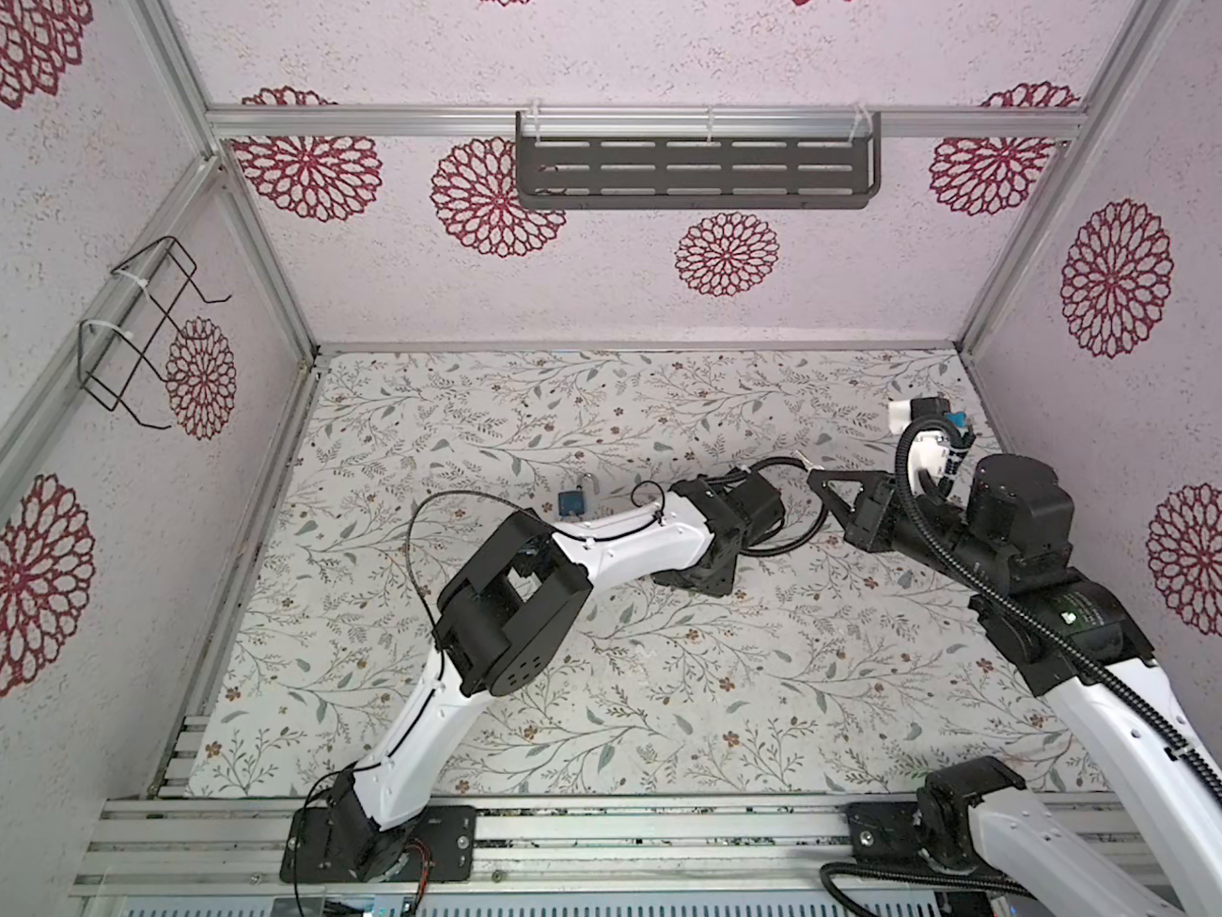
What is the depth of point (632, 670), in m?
0.876
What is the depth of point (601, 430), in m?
1.120
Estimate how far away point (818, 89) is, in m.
0.935
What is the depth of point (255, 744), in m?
0.822
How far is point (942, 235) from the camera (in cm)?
111.6
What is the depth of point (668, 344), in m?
1.270
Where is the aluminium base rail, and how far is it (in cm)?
(580, 848), 76.6 cm
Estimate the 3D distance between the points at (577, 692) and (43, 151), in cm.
81.4
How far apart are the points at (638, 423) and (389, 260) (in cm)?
48.4
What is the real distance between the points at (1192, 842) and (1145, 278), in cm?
71.5
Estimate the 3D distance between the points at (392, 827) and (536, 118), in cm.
82.8
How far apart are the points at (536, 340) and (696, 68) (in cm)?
53.4
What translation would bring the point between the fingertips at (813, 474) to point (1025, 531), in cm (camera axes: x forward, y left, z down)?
-19.4, -9.9, 2.5
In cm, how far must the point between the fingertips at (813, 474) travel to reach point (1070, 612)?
25.4
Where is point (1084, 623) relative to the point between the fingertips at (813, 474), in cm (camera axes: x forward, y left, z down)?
-21.1, -13.1, 8.8
